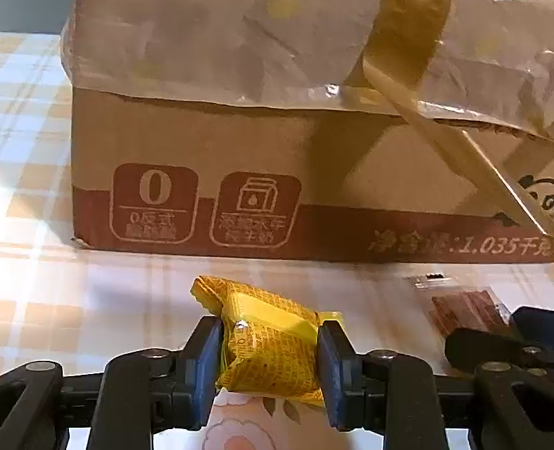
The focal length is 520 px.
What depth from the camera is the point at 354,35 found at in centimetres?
17.9

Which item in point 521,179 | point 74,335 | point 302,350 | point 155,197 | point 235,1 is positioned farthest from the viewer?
point 521,179

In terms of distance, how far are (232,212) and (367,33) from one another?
0.10m

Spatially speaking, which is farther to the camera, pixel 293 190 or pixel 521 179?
pixel 521 179

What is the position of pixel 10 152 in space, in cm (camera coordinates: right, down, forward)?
(-15.6, -4.2, 27.5)

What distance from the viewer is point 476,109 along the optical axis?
21.1cm

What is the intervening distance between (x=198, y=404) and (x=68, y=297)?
135mm

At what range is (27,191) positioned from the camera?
254 millimetres

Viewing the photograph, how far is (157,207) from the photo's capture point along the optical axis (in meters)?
0.22

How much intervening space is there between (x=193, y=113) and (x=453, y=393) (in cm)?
13.9

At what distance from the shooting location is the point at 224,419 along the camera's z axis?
18.3 cm

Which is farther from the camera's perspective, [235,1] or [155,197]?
[155,197]

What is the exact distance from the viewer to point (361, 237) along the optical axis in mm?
252

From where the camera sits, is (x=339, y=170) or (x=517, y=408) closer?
(x=517, y=408)

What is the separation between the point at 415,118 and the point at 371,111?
0.02 meters

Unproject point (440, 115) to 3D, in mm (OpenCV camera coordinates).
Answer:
(68, -45, 206)

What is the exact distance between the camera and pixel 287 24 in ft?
0.57

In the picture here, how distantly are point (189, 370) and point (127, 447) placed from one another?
0.03 m

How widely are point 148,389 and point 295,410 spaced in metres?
0.12

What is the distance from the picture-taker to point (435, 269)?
0.28m

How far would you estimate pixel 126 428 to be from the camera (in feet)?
0.24

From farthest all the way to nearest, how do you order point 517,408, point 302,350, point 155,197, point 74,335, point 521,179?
point 521,179
point 155,197
point 74,335
point 302,350
point 517,408

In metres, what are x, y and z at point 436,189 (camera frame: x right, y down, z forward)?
(0.076, -0.017, 0.240)
